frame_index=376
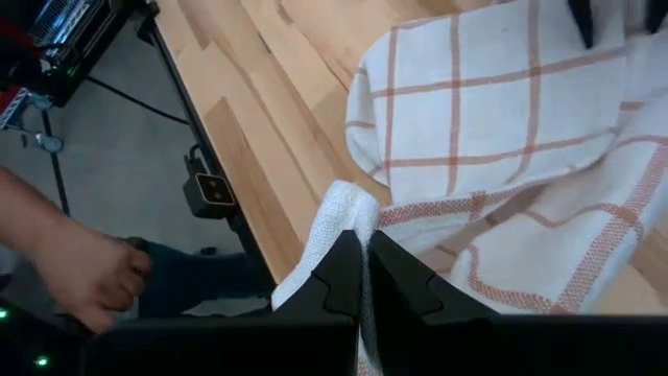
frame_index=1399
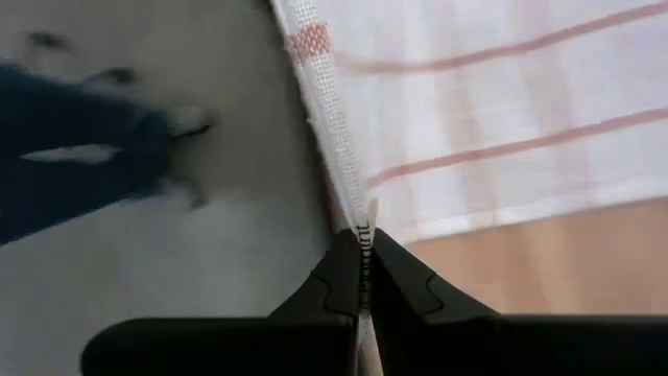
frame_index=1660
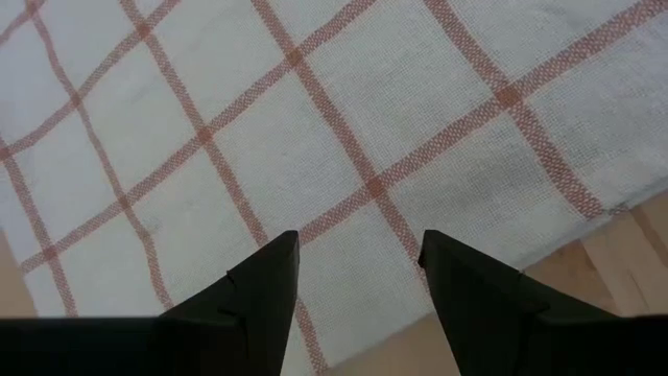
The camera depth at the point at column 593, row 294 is 120 mm.
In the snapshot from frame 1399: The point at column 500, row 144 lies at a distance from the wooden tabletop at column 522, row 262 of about 83 mm.
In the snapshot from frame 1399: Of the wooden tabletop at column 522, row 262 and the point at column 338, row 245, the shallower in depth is the point at column 338, row 245.
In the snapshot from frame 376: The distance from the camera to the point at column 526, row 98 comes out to 255 mm.
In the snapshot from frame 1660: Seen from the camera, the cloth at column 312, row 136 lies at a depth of 150 mm.
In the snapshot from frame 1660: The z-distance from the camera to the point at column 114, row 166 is 183 mm.
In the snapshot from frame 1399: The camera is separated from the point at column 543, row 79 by 224 mm.
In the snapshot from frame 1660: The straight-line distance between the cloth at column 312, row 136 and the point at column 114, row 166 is 116 mm.
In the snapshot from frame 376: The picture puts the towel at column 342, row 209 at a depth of 110 mm.
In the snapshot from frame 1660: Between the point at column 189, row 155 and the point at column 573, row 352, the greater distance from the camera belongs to the point at column 189, row 155.
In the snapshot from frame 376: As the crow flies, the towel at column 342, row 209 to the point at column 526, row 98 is 219 mm.
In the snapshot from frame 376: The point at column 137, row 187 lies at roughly 1892 mm from the camera.
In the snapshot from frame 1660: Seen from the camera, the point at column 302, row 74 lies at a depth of 151 mm.
